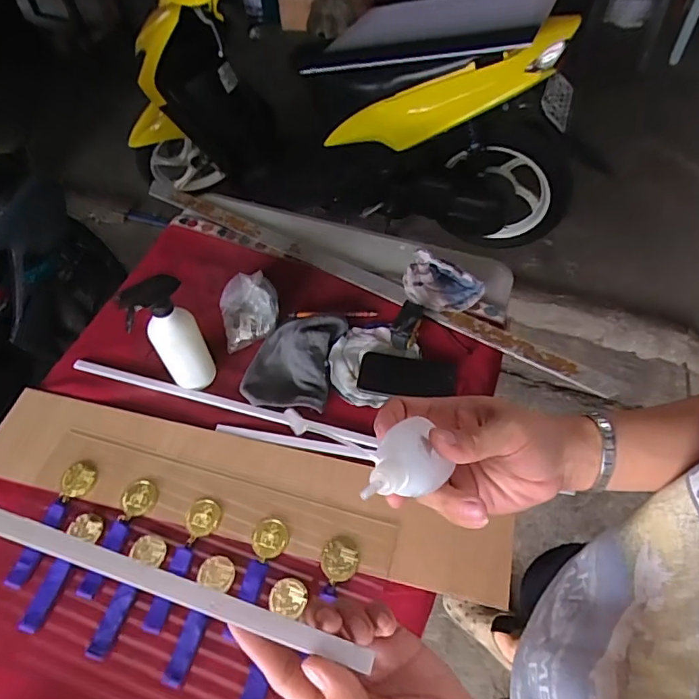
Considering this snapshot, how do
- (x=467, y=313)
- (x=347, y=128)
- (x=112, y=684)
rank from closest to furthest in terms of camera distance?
(x=112, y=684)
(x=467, y=313)
(x=347, y=128)

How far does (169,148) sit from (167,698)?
196.2cm

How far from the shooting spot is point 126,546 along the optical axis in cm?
71.1

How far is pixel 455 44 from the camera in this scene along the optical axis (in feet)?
4.09

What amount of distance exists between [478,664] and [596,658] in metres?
0.98

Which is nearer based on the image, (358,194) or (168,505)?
(168,505)

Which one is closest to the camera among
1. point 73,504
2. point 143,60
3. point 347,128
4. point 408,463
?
point 408,463

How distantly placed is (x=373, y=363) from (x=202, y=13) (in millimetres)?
1230

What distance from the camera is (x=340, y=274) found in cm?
97.1

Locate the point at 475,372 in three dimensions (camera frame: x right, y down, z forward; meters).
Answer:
(0.209, 0.038, 0.845)

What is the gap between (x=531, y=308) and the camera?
1.80 metres

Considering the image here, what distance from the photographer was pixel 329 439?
0.78 meters

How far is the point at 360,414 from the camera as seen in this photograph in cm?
80.1

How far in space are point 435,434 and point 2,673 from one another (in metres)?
0.67

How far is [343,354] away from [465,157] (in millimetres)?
1032

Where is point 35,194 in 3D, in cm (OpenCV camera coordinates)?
(-79.4, -39.3, 128.2)

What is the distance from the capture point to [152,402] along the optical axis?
82.2 centimetres

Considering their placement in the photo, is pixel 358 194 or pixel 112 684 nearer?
pixel 112 684

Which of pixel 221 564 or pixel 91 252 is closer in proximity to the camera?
pixel 221 564

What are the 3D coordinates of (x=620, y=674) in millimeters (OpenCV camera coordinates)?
(185, 221, 346)

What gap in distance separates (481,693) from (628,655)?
3.298 feet

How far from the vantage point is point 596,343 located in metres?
1.74

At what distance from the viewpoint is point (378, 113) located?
151.3 cm
